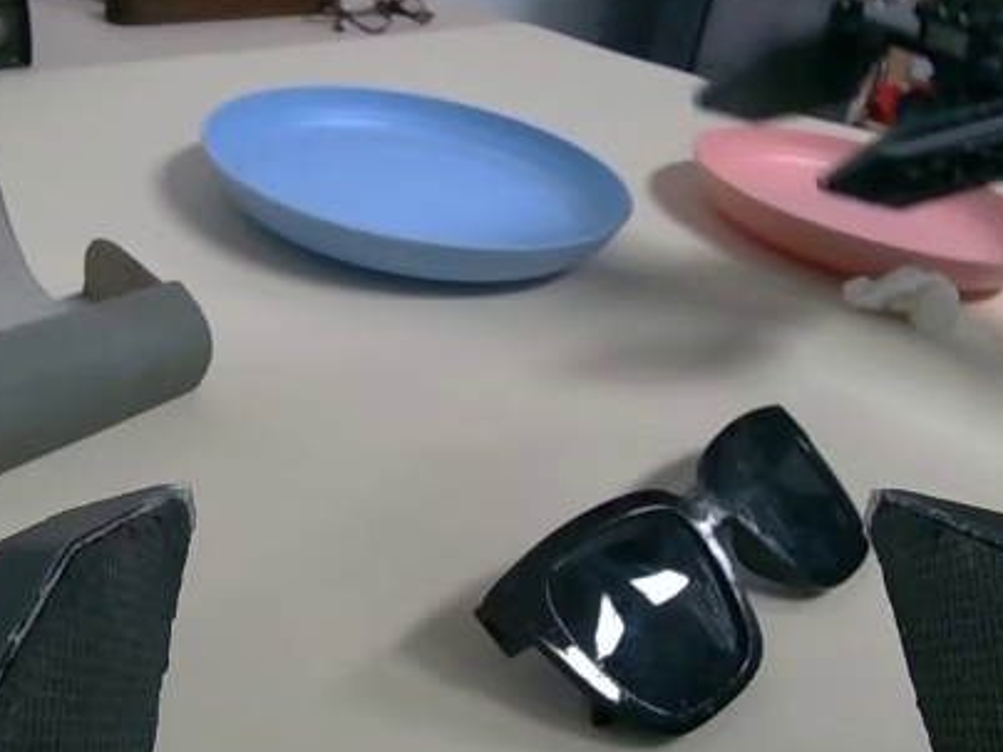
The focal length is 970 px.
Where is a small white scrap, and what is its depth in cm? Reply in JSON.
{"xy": [899, 294], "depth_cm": 41.9}
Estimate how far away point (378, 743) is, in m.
0.193
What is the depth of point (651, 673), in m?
0.206
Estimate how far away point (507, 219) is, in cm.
42.4
